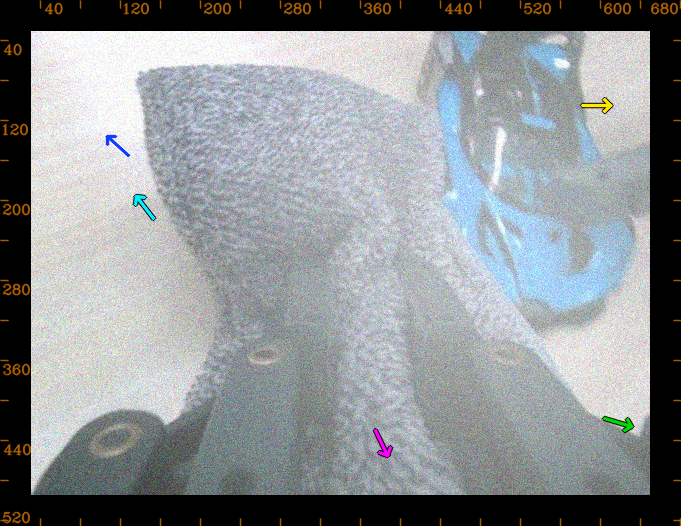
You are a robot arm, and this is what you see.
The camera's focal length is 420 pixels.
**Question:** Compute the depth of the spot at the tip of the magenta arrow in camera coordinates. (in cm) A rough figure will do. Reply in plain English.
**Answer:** Roughly 6 cm from the viewpoint.

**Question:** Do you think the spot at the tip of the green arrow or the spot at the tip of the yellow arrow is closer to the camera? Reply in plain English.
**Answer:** It looks like the spot at the tip of the green arrow is nearer.

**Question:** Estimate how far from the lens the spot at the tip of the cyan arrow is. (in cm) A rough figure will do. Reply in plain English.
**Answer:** That's 14 cm.

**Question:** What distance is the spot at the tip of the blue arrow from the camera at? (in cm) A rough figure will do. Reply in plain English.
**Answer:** Maybe 15 cm.

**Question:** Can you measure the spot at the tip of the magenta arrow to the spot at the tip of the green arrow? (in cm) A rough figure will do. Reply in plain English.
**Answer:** My estimate is 10 cm.

